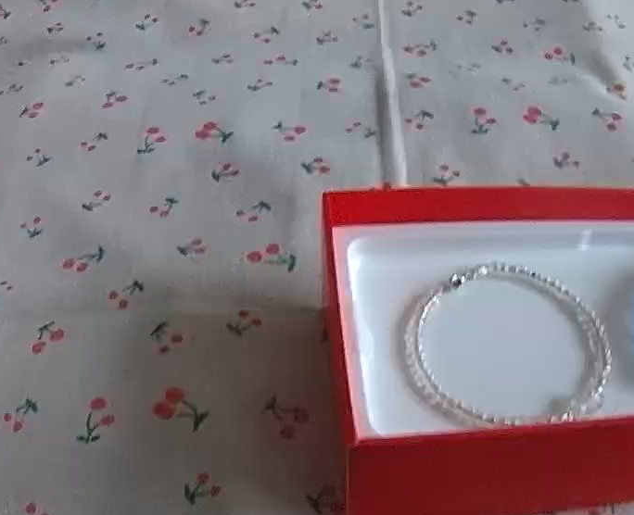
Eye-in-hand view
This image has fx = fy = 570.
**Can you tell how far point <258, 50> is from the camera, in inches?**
Approx. 14.9 in

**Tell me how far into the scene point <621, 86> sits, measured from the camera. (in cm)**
Approx. 35.5 cm

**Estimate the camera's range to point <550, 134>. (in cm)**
Approx. 31.8 cm

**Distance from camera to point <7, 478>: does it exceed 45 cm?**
No

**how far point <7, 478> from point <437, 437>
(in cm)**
Approx. 14.9 cm

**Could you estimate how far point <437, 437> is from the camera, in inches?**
Approx. 6.2 in

